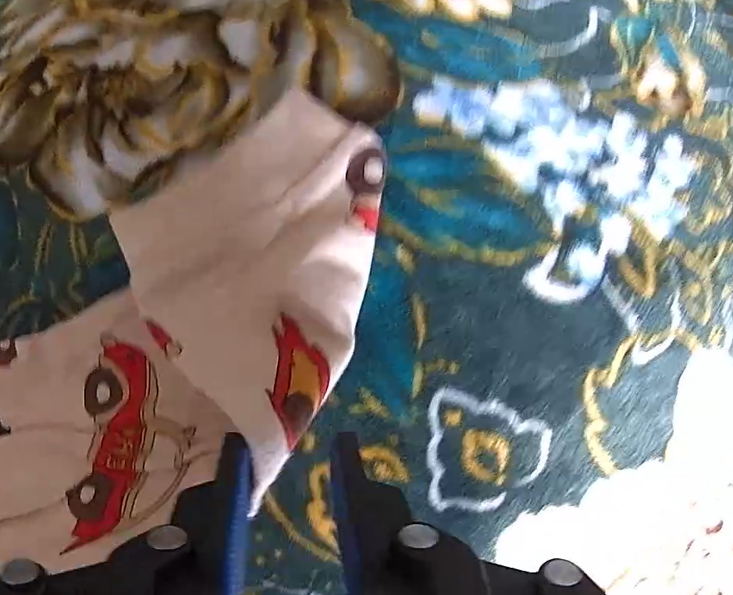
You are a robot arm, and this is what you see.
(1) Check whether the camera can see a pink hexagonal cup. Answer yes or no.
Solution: No.
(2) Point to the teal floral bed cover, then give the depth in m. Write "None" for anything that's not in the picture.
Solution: (521, 255), 0.190 m
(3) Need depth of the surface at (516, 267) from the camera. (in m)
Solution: 0.190 m.
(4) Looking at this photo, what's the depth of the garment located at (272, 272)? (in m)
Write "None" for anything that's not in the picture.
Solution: 0.177 m.
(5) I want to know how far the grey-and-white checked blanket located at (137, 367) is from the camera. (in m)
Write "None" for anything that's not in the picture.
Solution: None
